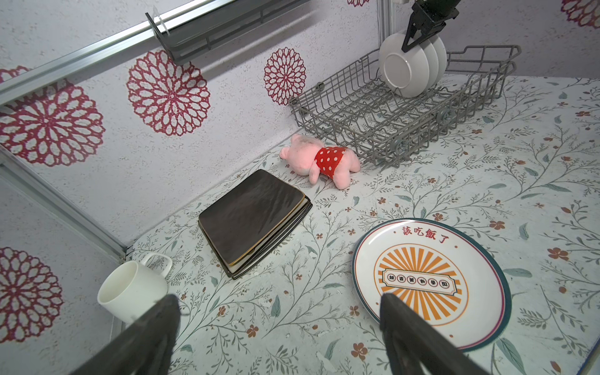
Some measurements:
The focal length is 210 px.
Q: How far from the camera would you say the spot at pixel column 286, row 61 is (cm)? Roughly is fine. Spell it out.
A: seventy-one centimetres
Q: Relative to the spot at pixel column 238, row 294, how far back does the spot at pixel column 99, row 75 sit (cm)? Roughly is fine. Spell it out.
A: eleven centimetres
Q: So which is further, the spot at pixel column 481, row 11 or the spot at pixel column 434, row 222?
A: the spot at pixel column 481, row 11
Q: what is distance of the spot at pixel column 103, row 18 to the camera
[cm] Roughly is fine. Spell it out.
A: forty-seven centimetres
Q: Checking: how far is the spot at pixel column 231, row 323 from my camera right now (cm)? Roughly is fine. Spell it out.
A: thirty-six centimetres
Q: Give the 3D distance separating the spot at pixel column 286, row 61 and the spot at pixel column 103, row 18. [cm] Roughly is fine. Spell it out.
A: forty-eight centimetres
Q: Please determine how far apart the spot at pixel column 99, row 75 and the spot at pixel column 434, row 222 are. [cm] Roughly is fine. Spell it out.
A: seventy-six centimetres
